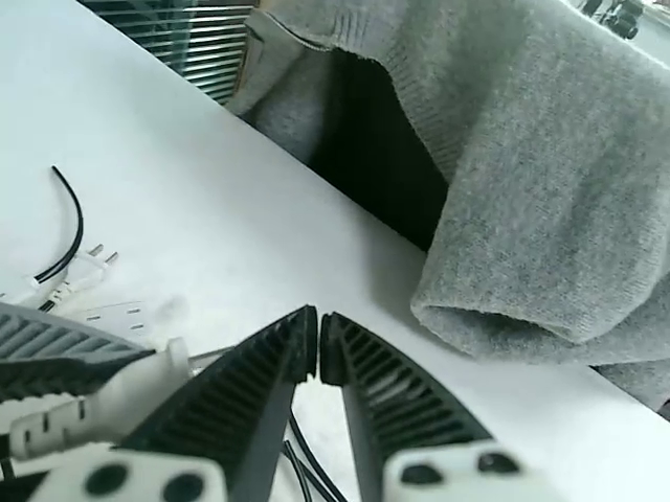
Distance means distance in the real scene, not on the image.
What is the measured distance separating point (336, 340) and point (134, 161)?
0.352 metres

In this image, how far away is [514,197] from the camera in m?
0.314

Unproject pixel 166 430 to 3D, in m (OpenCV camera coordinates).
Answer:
(-0.030, 0.034, 0.087)

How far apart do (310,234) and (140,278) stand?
0.507ft

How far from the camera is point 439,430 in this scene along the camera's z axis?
8.8 cm

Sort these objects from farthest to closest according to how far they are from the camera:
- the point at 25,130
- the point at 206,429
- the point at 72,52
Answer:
the point at 72,52, the point at 25,130, the point at 206,429

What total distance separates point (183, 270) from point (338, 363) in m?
0.256

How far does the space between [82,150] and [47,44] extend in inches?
6.86

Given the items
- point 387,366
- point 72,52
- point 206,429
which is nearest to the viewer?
point 206,429

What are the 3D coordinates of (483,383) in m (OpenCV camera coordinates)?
(0.123, 0.111, 0.382)

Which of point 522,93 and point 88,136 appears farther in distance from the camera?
point 88,136

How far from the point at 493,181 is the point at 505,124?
37 millimetres

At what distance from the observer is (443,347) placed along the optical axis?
0.394 metres

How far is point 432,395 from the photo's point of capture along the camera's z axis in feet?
0.322

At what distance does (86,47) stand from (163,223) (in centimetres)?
26.9

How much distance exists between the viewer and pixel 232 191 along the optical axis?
43.5 centimetres

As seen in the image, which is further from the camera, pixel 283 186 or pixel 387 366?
pixel 283 186

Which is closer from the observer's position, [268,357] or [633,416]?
[268,357]

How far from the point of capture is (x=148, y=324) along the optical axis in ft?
1.016

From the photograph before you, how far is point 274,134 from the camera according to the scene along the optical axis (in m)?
0.521

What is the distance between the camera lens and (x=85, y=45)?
1.684ft

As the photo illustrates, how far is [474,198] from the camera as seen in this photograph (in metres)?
0.322

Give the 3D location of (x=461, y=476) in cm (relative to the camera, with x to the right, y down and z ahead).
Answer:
(2.1, 3.7, 7.6)
